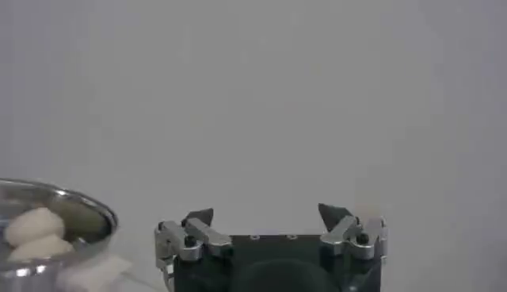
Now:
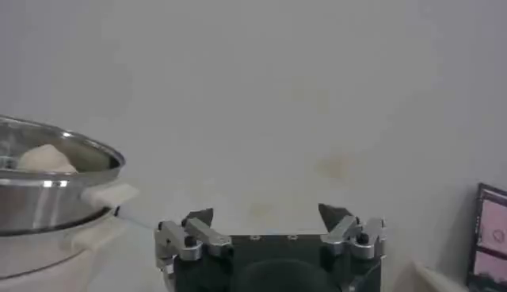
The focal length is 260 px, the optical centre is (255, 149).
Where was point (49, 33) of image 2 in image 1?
[59, 86]
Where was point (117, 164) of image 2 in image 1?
[110, 229]
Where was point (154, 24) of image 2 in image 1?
[159, 70]
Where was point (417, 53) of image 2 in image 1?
[443, 82]
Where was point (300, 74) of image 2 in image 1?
[312, 112]
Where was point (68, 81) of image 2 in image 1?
[75, 131]
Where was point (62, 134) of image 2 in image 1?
[57, 192]
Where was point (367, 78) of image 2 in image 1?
[388, 113]
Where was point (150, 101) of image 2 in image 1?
[155, 148]
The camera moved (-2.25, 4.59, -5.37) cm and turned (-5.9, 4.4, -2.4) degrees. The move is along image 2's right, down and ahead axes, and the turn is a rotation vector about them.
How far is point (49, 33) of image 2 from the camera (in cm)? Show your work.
In image 1: (59, 86)
Lens distortion: small
With the camera's turn undone = (59, 86) rotated by (5.9, -4.4, 2.4) degrees = (22, 42)
Parallax in x = 22 - 49 = -27 px
Pixels from centre = 22 - 255 = -233 px
Depth = (focal length · move right - pixels from centre · move ahead) / parallax = (260 · (-2.25) - (-233) · (-5.37)) / (-27) = (-585 - 1251.21) / (-27) = -1836.21 / (-27) = 68.0 cm
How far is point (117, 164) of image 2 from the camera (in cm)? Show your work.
In image 1: (110, 229)
Lens distortion: small
With the camera's turn undone = (110, 229) rotated by (5.9, -4.4, 2.4) degrees = (84, 197)
Parallax in x = 84 - 117 = -33 px
Pixels from centre = 84 - 255 = -171 px
Depth = (focal length · move right - pixels from centre · move ahead) / parallax = (260 · (-2.25) - (-171) · (-5.37)) / (-33) = (-585 - 918.27) / (-33) = -1503.27 / (-33) = 45.6 cm
